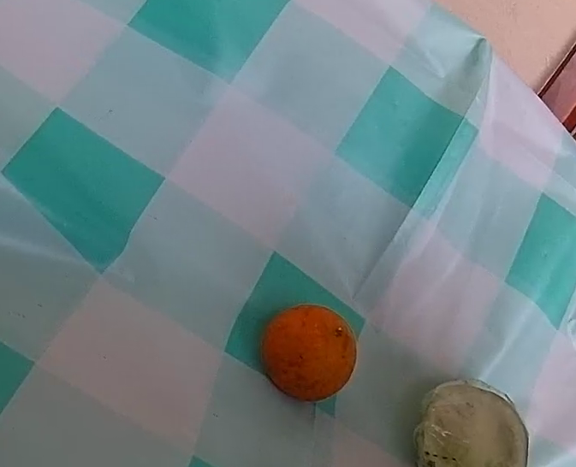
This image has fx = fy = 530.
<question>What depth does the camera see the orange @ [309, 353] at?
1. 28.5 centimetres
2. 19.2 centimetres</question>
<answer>2.</answer>
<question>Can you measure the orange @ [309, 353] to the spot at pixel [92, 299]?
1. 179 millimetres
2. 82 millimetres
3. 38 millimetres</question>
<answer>2.</answer>
